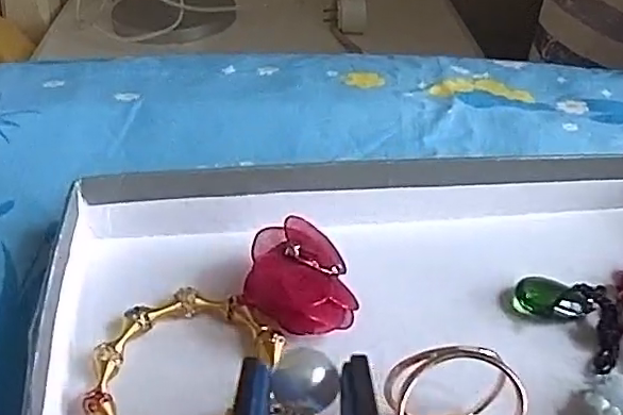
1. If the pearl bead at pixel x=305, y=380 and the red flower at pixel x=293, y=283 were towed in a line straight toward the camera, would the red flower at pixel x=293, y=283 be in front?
No
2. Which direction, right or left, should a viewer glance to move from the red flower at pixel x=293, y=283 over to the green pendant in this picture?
Right
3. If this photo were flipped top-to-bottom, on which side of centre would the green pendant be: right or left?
Right
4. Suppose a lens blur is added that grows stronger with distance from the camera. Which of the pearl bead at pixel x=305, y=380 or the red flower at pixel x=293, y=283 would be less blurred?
The pearl bead
